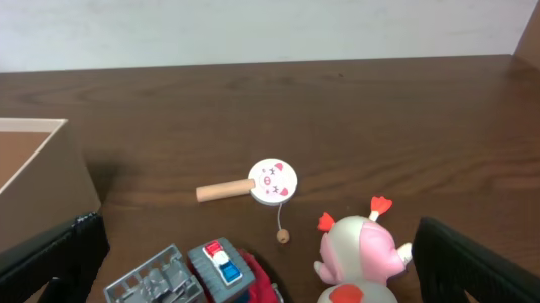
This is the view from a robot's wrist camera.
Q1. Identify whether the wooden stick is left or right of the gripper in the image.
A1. Left, no doubt.

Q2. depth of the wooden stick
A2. Approximately 325 millimeters.

